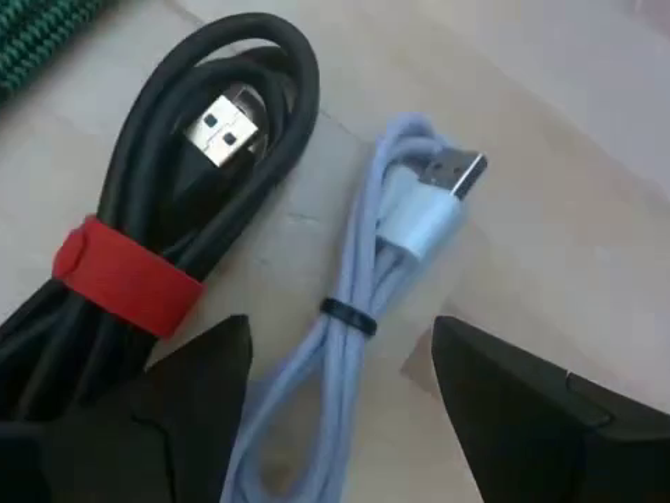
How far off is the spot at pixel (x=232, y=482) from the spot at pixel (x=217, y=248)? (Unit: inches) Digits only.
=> 2.1
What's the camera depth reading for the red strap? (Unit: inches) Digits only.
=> 3.3
